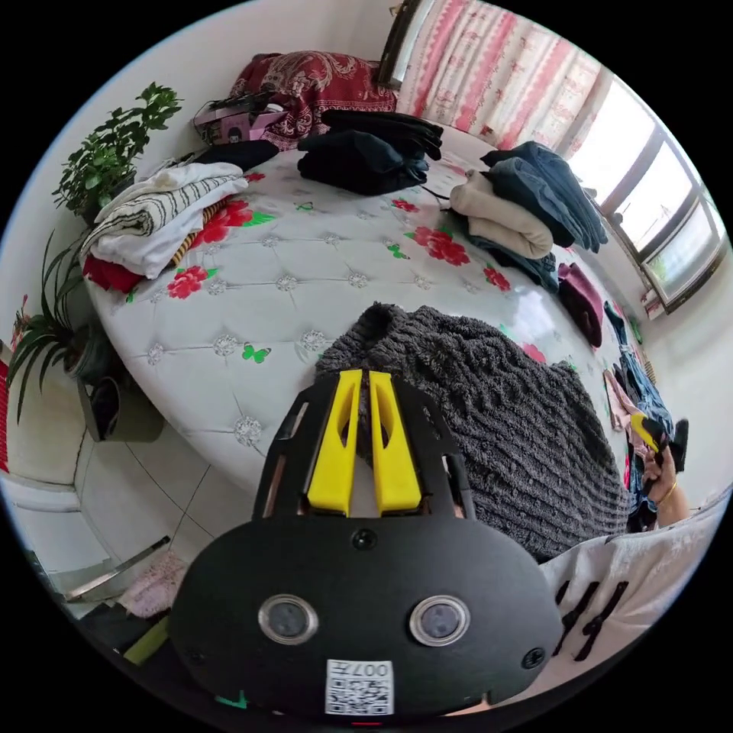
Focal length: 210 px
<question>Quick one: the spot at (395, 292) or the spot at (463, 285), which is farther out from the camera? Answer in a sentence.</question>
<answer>It's the spot at (463, 285).</answer>
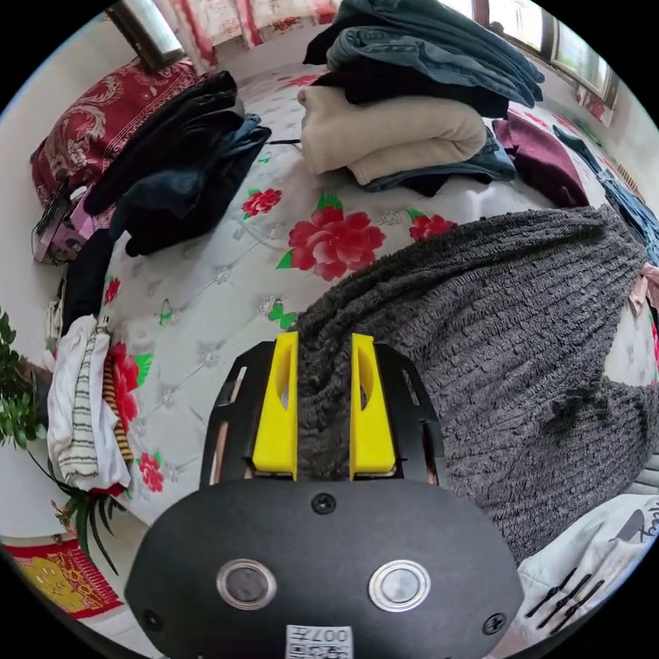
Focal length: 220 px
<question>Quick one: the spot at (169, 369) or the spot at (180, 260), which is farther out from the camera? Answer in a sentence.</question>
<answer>It's the spot at (180, 260).</answer>
